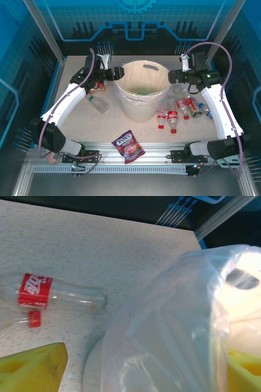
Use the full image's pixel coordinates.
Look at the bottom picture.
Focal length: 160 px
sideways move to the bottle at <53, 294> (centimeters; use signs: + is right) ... -14.6
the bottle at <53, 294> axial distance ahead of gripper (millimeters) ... 187
